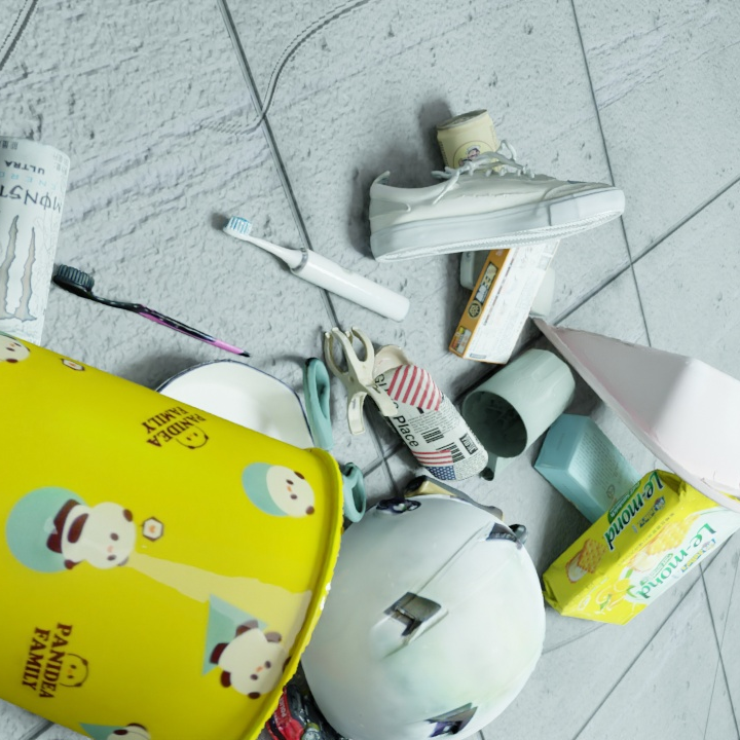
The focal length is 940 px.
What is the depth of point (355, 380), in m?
0.861
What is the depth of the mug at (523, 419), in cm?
103.4
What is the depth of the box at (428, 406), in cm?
92.3
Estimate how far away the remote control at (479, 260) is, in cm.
104.6
